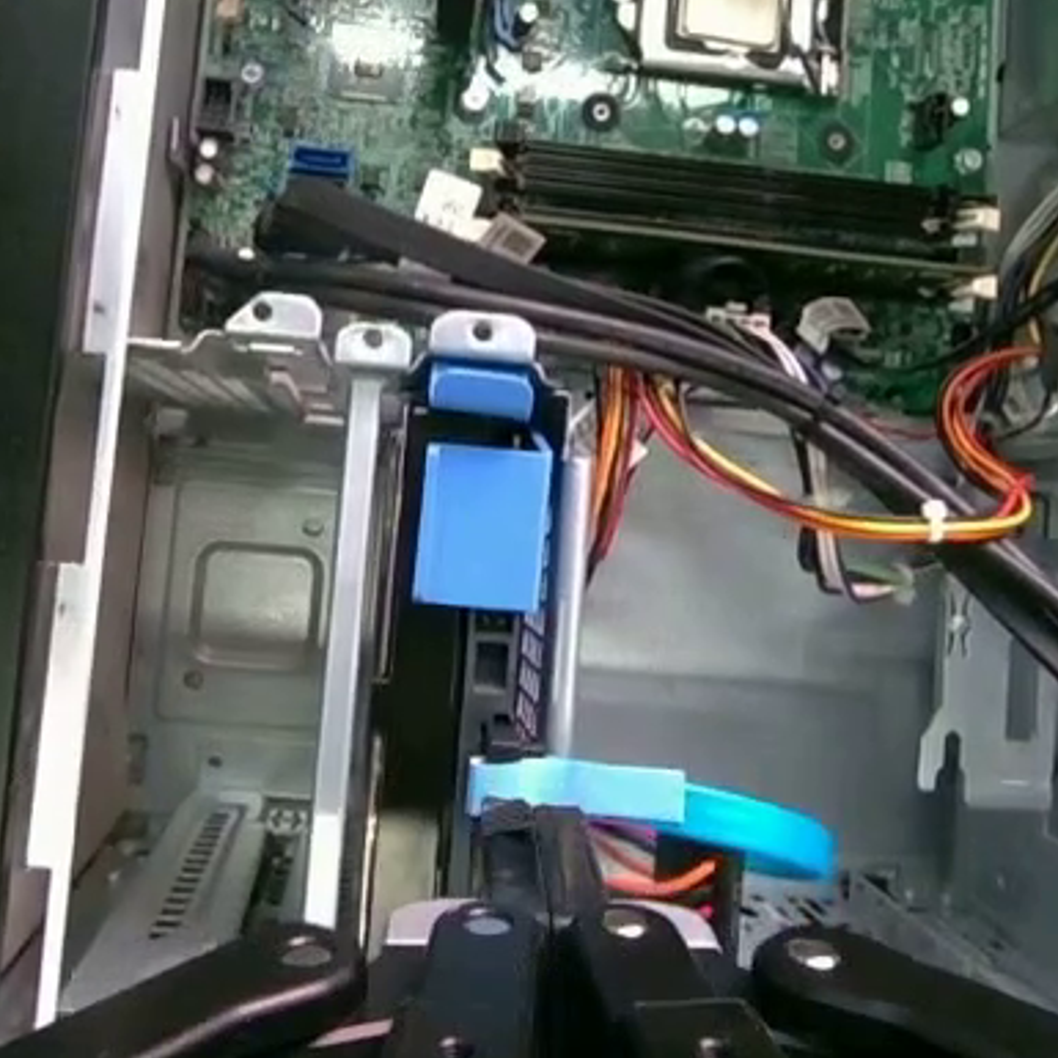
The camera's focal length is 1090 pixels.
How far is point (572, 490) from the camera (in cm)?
18.9
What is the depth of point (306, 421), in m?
0.32
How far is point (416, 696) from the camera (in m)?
0.18
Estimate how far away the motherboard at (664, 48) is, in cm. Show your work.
Physical size ≈ 24.8 cm
Edges: (206, 28), (997, 64)
Size in the image = sqrt((997 - 206)^2 + (64 - 28)^2) = 792 px
Distance from the camera = focal length * physical size / size in the image = 1090 * 24.8 / 792 = 34.1 cm
